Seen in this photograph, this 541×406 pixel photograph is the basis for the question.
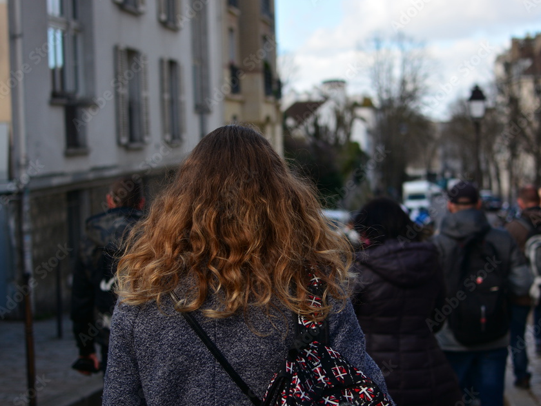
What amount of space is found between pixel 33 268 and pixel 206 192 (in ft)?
33.1

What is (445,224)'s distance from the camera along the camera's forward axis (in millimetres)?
4405

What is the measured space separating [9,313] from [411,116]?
153 feet

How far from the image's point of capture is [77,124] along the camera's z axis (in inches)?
526

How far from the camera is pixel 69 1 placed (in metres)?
13.1

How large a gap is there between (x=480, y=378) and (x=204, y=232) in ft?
11.2

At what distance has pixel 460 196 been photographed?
4.59 metres

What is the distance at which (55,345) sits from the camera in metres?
8.46

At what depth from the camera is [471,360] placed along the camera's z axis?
445 centimetres

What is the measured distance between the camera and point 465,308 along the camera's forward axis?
166 inches

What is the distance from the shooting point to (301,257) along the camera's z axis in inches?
69.2

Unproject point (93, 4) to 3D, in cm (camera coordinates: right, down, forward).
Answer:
(-379, -425, 1379)

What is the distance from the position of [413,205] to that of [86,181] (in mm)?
36592

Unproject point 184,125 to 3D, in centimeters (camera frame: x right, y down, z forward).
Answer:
(-266, -240, 1994)

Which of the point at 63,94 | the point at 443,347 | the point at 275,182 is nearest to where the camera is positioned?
the point at 275,182

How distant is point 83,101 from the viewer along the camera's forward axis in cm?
1333

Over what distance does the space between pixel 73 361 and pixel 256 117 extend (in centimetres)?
1899

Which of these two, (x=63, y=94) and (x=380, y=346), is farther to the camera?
(x=63, y=94)

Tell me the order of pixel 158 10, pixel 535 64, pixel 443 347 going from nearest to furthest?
pixel 443 347, pixel 158 10, pixel 535 64

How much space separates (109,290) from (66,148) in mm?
9207

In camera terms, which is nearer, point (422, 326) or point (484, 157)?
point (422, 326)

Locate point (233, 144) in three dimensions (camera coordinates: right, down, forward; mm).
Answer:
(-105, -168, 1836)

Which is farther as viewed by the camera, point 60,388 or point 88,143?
point 88,143
